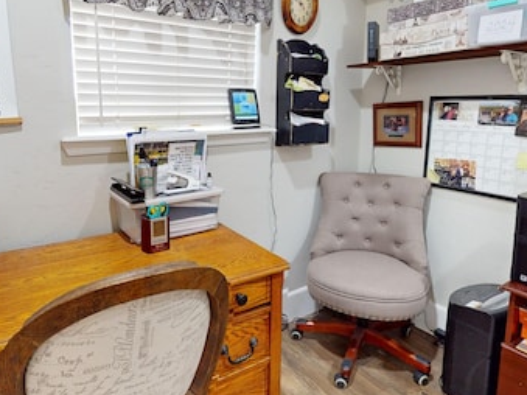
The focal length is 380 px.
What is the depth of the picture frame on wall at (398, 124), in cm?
225.6
